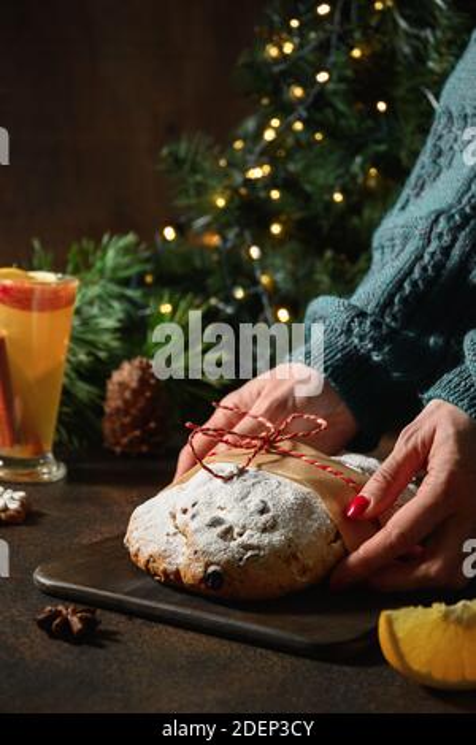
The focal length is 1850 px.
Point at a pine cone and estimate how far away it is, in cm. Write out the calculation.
Position in the image: (135, 409)
Opposite edges: (135, 359), (135, 454)
Size in the image = 454 - 359 = 95 px
Real size ≈ 7.0 cm
Depth = focal length · real size / size in the image = 1850 · 7.0 / 95 = 136.3 cm
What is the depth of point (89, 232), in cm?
178.1
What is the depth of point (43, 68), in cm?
167.9
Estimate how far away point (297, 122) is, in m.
1.52
